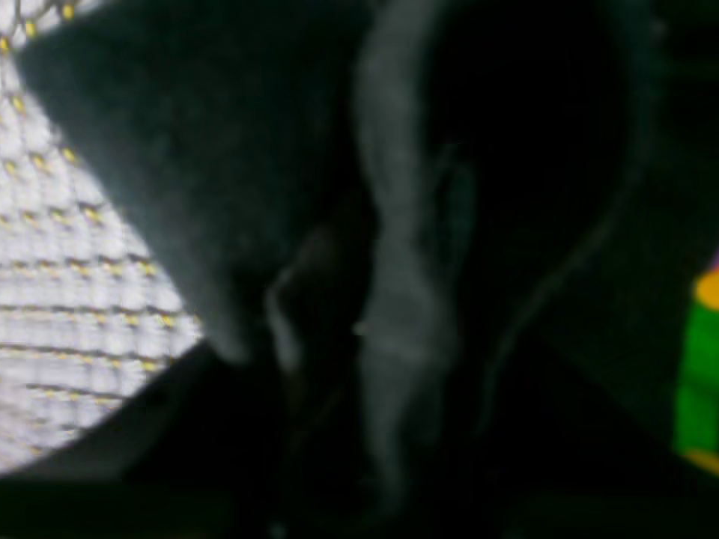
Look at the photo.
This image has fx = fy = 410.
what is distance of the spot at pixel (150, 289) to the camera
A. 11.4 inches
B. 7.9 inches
B
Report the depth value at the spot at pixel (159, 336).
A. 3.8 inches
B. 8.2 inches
B
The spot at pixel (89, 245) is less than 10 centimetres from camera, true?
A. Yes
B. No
B
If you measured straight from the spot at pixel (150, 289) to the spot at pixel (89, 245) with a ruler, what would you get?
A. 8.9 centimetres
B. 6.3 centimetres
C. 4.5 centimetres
C
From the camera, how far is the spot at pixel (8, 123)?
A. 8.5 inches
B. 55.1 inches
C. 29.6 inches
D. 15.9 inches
A
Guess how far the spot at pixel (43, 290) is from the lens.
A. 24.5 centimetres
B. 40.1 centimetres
A
